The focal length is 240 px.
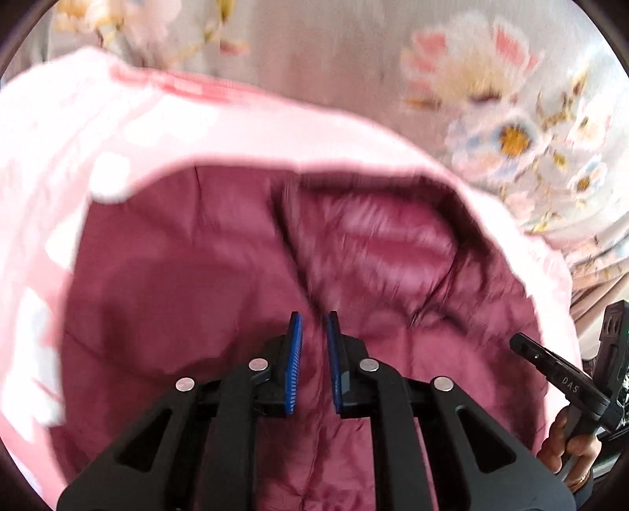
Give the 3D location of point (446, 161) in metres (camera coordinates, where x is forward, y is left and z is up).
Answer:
(0.377, -0.246, 0.175)

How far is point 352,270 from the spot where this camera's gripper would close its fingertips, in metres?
0.07

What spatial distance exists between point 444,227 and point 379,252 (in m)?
0.11

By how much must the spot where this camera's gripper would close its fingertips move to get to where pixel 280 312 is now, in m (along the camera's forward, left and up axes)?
(0.007, 0.019, 0.002)

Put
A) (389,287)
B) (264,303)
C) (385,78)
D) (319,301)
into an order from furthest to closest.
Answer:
(385,78), (389,287), (319,301), (264,303)

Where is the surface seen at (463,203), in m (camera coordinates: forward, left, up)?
(0.235, -0.172, 0.060)

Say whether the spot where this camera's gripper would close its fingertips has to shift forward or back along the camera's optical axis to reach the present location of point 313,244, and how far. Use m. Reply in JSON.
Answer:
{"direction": "forward", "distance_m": 0.050}

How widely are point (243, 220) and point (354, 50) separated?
0.807ft

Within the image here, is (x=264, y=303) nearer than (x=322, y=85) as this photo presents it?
Yes

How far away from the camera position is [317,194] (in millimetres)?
209

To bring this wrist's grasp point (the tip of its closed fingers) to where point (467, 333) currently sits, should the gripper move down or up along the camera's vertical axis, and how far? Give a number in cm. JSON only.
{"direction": "down", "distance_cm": 4.0}

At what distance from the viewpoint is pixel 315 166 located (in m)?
0.25

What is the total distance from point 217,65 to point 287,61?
103 mm

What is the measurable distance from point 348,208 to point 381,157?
0.428 ft

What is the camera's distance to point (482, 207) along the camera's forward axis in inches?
15.39

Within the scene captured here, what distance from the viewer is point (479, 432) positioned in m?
0.04

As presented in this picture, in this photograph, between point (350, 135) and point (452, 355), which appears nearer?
point (452, 355)

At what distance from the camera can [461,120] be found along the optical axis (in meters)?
0.28

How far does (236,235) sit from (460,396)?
0.16 meters

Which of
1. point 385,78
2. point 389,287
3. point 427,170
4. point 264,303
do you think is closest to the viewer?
point 264,303

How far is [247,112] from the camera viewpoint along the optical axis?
10.50 inches

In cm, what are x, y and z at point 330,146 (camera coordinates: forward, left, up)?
(26.8, -2.0, 13.1)

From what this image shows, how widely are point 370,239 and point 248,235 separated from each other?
103 millimetres

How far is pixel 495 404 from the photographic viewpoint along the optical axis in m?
0.15

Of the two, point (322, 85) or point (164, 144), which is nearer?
point (164, 144)

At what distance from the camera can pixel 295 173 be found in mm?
195

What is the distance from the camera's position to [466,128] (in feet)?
0.96
